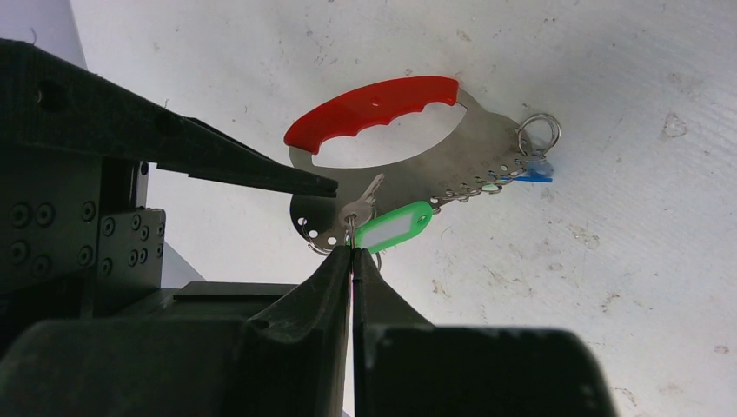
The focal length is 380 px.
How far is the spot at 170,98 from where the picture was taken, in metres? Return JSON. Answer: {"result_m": 0.449}
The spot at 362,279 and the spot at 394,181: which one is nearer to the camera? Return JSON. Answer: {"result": "spot at 362,279"}
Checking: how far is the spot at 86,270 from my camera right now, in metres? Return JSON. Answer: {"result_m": 0.120}
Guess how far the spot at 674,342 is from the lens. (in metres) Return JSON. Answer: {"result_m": 0.238}
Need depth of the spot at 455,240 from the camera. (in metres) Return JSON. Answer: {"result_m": 0.302}
